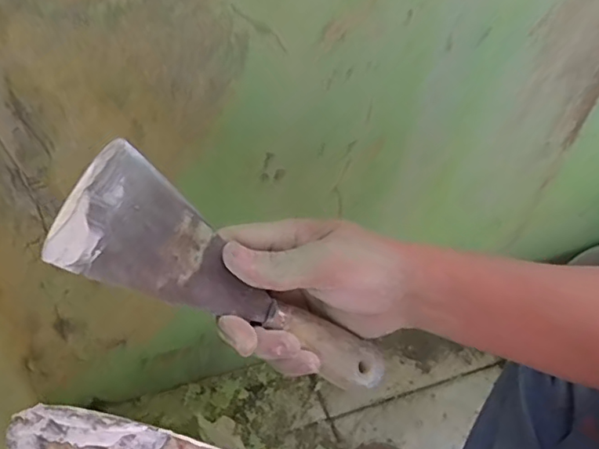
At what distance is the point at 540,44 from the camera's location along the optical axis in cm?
56.1

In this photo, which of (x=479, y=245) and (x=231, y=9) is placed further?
(x=479, y=245)

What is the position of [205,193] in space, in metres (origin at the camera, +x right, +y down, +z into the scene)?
(-0.085, -0.027, 0.513)

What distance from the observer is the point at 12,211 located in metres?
0.46

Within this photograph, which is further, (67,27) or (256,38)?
(256,38)

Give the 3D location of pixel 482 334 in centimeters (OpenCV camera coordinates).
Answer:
(11.3, 6.9, 34.3)

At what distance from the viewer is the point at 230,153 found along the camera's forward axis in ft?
1.65

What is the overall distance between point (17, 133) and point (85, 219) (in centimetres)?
20.4

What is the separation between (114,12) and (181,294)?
0.22m

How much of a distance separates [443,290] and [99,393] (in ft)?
1.74

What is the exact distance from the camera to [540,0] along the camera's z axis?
1.715ft

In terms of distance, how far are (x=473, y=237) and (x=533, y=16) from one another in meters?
0.28

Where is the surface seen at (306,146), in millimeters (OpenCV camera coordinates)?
(7, -71, 531)

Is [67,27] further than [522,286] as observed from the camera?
Yes

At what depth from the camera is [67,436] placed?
244 millimetres

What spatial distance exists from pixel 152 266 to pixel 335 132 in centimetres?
30.2

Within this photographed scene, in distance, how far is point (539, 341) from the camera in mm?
344

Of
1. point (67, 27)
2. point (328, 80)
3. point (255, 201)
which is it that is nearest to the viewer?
point (67, 27)

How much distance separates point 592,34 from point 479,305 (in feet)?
1.23

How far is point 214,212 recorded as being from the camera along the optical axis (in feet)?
1.73

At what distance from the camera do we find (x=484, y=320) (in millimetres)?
338

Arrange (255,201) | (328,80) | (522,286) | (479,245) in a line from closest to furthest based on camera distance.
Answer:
(522,286) → (328,80) → (255,201) → (479,245)

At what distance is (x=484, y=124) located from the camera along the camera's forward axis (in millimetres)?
599
